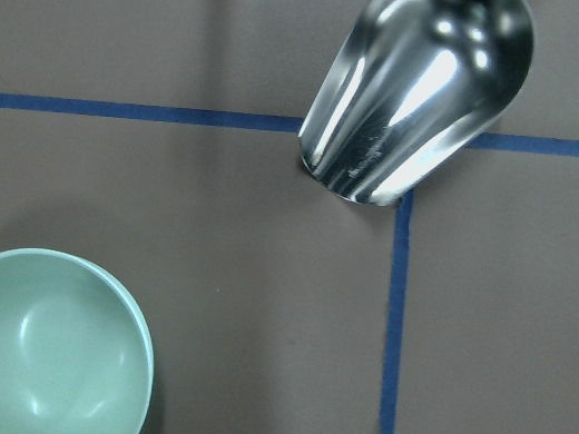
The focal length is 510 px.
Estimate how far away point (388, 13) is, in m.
0.299
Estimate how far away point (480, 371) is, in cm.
31.5
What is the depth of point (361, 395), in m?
0.321
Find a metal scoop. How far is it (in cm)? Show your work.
Location: (432, 62)
Endpoints: (368, 3), (517, 91)
Size in the image = √((517 - 368)² + (91 - 3)²) = 173 px
Real size ≈ 9.6 cm
Distance from the camera = focal length × real size / size in the image = 510 × 9.6 / 173 = 28.3 cm
